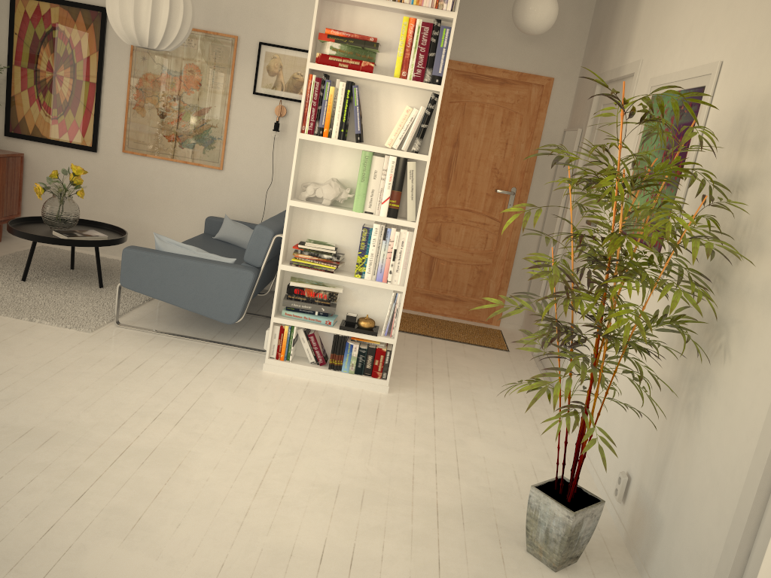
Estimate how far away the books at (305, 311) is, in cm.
382.3
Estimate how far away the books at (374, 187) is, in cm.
364.1
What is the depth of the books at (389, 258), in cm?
372.2
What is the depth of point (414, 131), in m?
3.52
